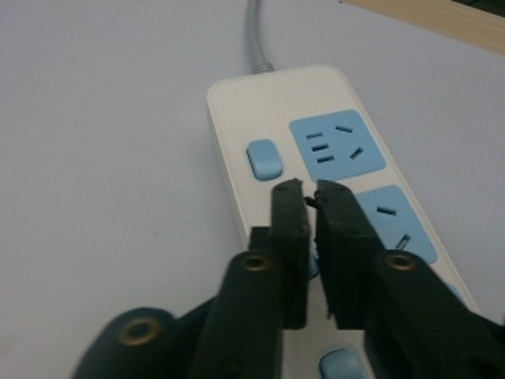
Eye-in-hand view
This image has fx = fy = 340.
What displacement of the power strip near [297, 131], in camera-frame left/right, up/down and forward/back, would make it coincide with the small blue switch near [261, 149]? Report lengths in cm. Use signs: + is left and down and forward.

(1.5, 0.9, -0.9)

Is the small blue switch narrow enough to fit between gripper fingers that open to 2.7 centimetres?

yes

